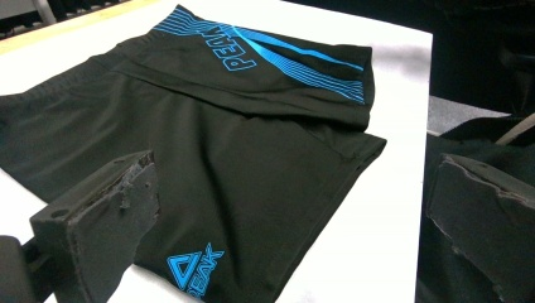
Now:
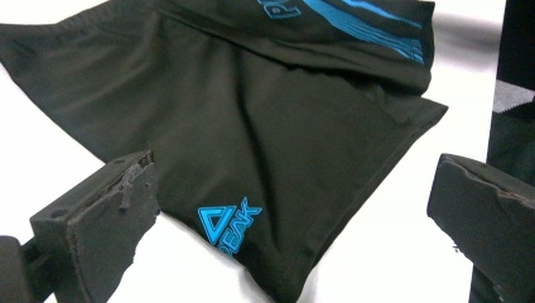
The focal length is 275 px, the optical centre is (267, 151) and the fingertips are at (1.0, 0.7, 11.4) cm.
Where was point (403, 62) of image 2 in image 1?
[346, 104]
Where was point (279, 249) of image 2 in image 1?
[241, 287]
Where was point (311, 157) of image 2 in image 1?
[268, 198]
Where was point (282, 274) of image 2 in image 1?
out of view
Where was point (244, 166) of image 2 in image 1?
[207, 213]
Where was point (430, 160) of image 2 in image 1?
[375, 190]
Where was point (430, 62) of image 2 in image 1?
[371, 100]
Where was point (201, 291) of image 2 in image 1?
out of view
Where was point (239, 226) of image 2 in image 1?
[204, 270]
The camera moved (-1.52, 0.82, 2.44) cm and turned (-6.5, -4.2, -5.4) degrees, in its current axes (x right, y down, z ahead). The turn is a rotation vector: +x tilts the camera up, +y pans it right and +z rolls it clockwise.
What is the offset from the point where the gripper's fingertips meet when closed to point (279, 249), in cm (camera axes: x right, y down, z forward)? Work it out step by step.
Match in image 1: (241, 287)
Lens distortion: small
Corrected for the turn = (241, 287) rotated by (6.5, 4.2, 5.4) degrees = (251, 248)
Parallax in x = 251 - 279 = -28 px
Pixels from centre = 251 - 267 = -16 px
Depth = (focal length * move right - pixels from centre * move ahead) / parallax = (275 * (-1.52) - (-16) * 2.44) / (-28) = (-418 - (-39.04)) / (-28) = -378.96 / (-28) = 13.5 cm
Right of the camera = (x - centre x) * depth / focal length = (279 - 267) * 13.5 / 275 = 0.6 cm
Down from the camera = (y - centre y) * depth / focal length = (249 - 151) * 13.5 / 275 = 4.8 cm
Offset = (right, down, depth) - fingertips = (0.6, 4.8, 13.5) - (1.0, 0.7, 11.4) = (-0.4, 4.1, 2.1) cm
Between the fingers? no
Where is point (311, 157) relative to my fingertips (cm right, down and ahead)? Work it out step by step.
Match in image 1: (268, 198)
Lens distortion: small
Corrected for the turn = (268, 198) rotated by (6.5, 4.2, 5.4) degrees = (285, 167)
Parallax in x = 285 - 311 = -26 px
Pixels from centre = 285 - 267 = 18 px
Depth = (focal length * move right - pixels from centre * move ahead) / parallax = (275 * (-1.52) - 18 * 2.44) / (-26) = (-418 - 43.92) / (-26) = -461.92 / (-26) = 17.8 cm
Right of the camera = (x - centre x) * depth / focal length = (311 - 267) * 17.8 / 275 = 2.8 cm
Down from the camera = (y - centre y) * depth / focal length = (157 - 151) * 17.8 / 275 = 0.4 cm
Offset = (right, down, depth) - fingertips = (2.8, 0.4, 17.8) - (1.0, 0.7, 11.4) = (1.8, -0.3, 6.4) cm
Between the fingers? no
